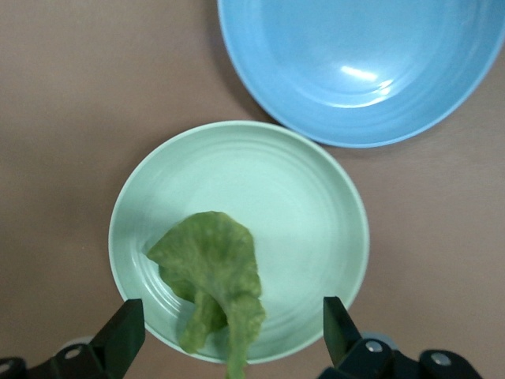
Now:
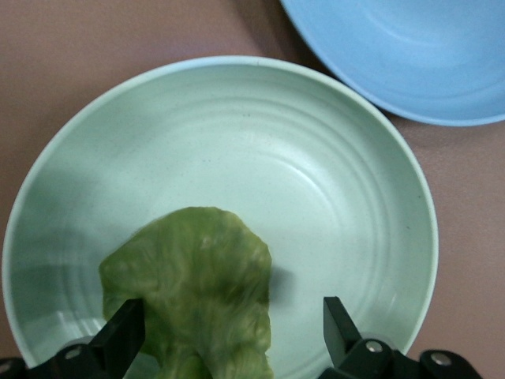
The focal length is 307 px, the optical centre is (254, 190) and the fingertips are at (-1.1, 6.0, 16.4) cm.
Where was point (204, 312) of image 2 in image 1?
[213, 273]
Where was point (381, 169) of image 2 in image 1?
[328, 177]
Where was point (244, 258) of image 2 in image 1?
[233, 239]
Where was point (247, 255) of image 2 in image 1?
[235, 236]
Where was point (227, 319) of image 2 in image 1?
[229, 277]
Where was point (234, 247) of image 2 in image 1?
[227, 233]
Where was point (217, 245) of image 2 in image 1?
[216, 233]
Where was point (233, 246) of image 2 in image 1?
[226, 232]
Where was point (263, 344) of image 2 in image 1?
[256, 292]
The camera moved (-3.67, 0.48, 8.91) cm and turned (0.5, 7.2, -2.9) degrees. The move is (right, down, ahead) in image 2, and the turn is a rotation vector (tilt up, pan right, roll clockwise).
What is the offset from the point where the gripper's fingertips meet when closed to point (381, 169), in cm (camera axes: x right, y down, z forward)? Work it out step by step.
Same point in image 1: (328, 177)
Lens distortion: small
Without the rotation = (328, 177) rotated by (-0.5, -7.2, 2.9) degrees = (289, 183)
Disparity in x = 289 − 381 = -92 px
Pixels from centre = 289 − 254 = 35 px
Depth = (focal length × move right − pixels from centre × move ahead) ÷ disparity = (307 × (-3.67) − 35 × 8.91) ÷ (-92) = (-1126.69 − 311.85) ÷ (-92) = -1438.54 ÷ (-92) = 15.6 cm
Right of the camera = (x − centre x) × depth ÷ focal length = (381 − 254) × 15.6 ÷ 307 = 6.5 cm
Down from the camera = (y − centre y) × depth ÷ focal length = (169 − 190) × 15.6 ÷ 307 = -1.1 cm
From the fingertips = (right, down, depth) − fingertips = (6.5, -1.1, 15.6) − (-1.1, 6.0, 16.4) = (7.6, -7.1, -0.8) cm
Is that point where the fingertips would close? no
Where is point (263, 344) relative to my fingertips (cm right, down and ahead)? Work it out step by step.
Same point in image 1: (256, 292)
Lens distortion: small
Without the rotation = (256, 292) rotated by (-0.5, -7.2, 2.9) degrees = (212, 295)
Disparity in x = 212 − 263 = -51 px
Pixels from centre = 212 − 254 = -42 px
Depth = (focal length × move right − pixels from centre × move ahead) ÷ disparity = (307 × (-3.67) − (-42) × 8.91) ÷ (-51) = (-1126.69 − (-374.22)) ÷ (-51) = -752.47 ÷ (-51) = 14.8 cm
Right of the camera = (x − centre x) × depth ÷ focal length = (263 − 254) × 14.8 ÷ 307 = 0.4 cm
Down from the camera = (y − centre y) × depth ÷ focal length = (344 − 190) × 14.8 ÷ 307 = 7.4 cm
From the fingertips = (right, down, depth) − fingertips = (0.4, 7.4, 14.8) − (-1.1, 6.0, 16.4) = (1.5, 1.4, -1.6) cm
Is that point where the fingertips would close? maybe
